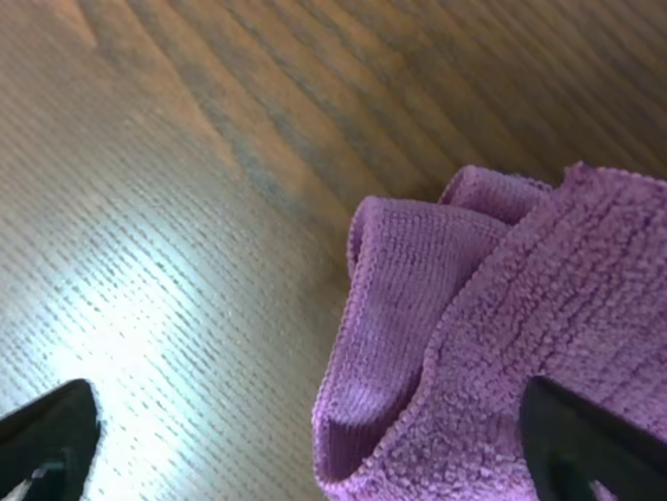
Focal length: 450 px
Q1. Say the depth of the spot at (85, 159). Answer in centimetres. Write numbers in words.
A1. seventeen centimetres

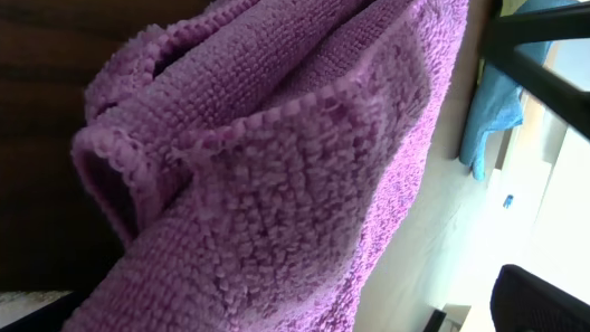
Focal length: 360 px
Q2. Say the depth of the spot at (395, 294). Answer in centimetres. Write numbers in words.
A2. thirty-six centimetres

